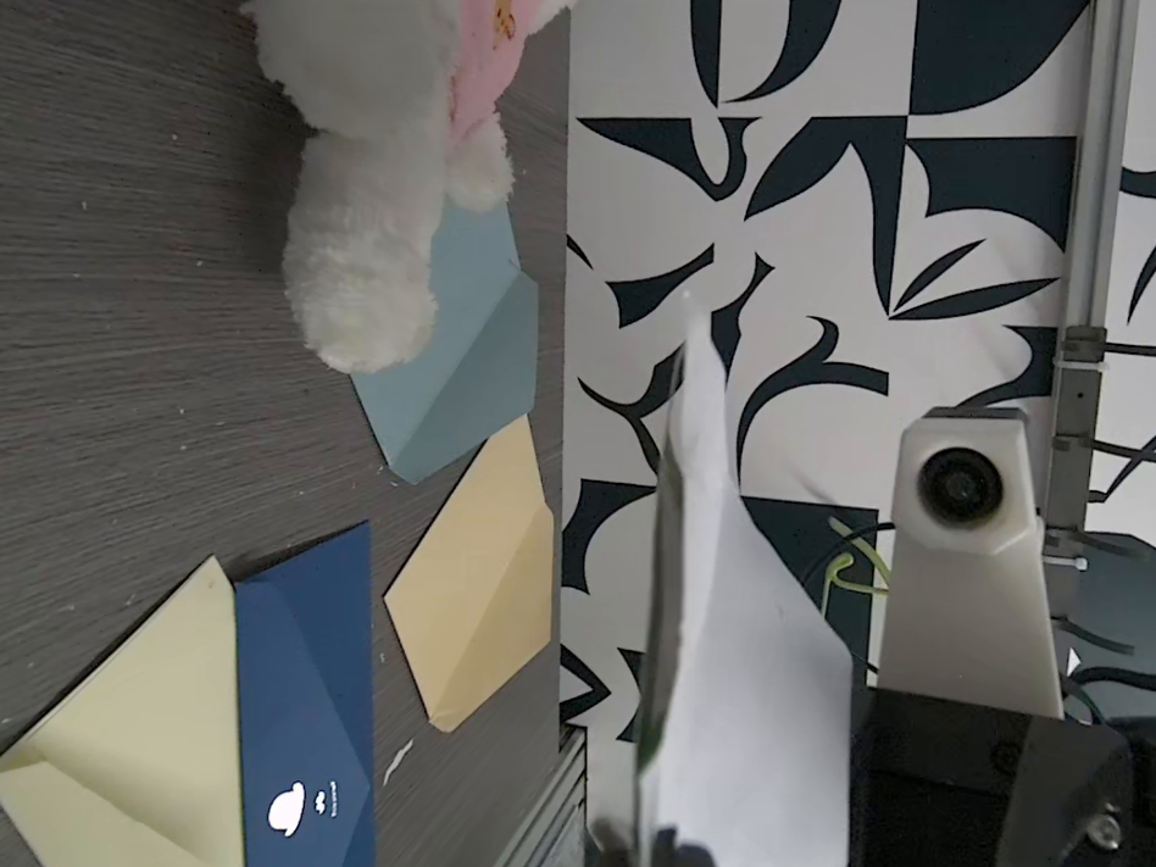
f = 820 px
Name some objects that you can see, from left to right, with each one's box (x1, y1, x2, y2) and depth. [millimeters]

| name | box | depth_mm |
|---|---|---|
| light blue envelope | [354, 205, 538, 483] | 569 |
| cream envelope | [385, 416, 555, 732] | 600 |

